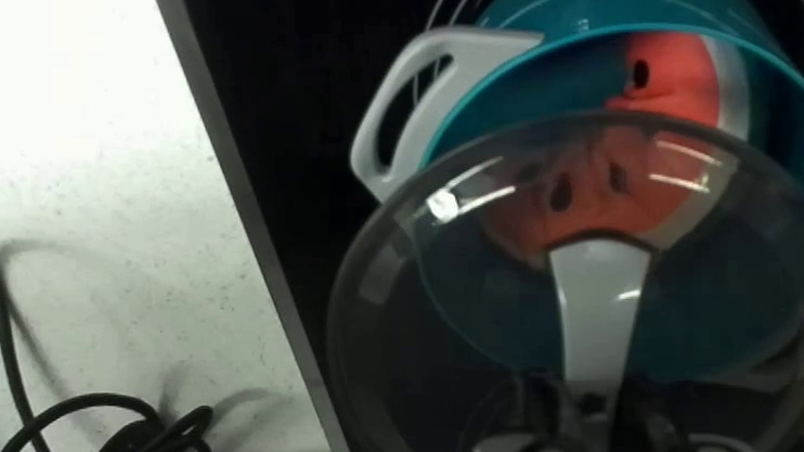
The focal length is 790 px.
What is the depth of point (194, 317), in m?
0.363
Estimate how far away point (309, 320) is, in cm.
35.1
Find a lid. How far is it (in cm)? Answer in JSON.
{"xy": [604, 253], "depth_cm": 14.9}
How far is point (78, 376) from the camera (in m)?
0.398
